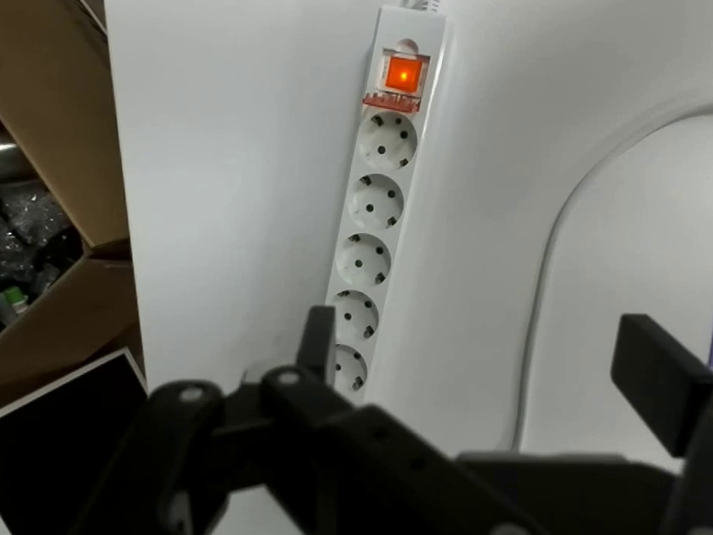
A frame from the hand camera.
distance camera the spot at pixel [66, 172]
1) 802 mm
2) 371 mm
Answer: 1) 802 mm
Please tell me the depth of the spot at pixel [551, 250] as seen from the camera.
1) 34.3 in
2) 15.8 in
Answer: 2) 15.8 in
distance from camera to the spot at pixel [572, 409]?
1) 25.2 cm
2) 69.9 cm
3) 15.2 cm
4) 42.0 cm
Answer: 4) 42.0 cm
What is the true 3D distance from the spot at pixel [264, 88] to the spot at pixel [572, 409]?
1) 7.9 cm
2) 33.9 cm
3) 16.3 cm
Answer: 2) 33.9 cm
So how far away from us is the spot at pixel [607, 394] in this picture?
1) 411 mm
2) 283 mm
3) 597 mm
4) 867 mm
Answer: 1) 411 mm
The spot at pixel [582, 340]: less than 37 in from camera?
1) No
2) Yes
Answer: 2) Yes
